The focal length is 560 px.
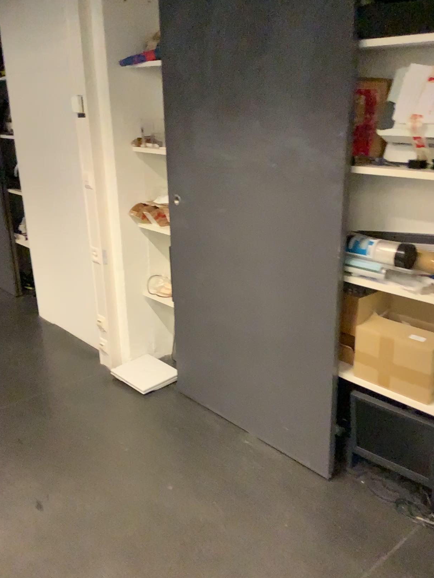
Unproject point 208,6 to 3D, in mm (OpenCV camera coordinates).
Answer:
(-33, -1105, 2213)

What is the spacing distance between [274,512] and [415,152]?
1.40 meters

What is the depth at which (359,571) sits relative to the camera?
6.11 ft

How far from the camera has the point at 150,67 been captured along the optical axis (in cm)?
284

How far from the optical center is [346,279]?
6.99ft

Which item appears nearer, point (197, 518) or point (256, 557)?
point (256, 557)

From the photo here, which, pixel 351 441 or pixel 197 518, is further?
pixel 351 441

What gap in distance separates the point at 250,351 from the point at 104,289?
1.10m

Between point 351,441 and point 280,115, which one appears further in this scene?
point 351,441

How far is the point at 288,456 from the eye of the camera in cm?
244

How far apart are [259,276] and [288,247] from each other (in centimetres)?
22

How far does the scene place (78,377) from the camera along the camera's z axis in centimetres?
322

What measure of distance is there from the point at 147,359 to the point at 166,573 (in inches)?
62.6

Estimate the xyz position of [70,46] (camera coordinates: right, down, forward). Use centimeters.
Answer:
(-77, -128, 299)

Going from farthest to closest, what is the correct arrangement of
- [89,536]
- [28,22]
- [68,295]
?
[68,295] > [28,22] > [89,536]

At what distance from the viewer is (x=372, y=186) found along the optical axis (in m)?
2.19

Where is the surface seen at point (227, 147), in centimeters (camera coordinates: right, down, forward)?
(4, -58, 232)

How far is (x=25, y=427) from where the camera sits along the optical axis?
2.73m

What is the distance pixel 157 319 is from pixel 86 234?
658 mm

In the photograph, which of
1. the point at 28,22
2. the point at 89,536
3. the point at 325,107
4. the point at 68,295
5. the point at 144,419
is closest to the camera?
the point at 325,107

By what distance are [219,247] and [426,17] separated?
122cm

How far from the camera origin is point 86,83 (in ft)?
9.67

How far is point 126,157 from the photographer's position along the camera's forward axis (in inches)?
117
